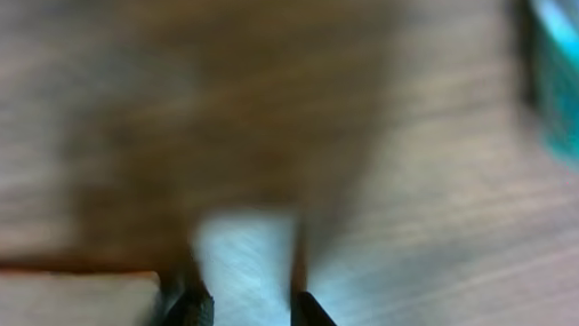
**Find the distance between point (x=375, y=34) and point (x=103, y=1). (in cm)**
4.9

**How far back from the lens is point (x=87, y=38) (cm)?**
6.4

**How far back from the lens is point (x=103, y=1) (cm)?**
6.2

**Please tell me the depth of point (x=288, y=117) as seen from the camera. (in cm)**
7.6

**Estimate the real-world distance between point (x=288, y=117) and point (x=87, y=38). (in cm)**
4.0

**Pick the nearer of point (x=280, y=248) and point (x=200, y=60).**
point (x=200, y=60)

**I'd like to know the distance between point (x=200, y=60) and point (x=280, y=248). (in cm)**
4.7

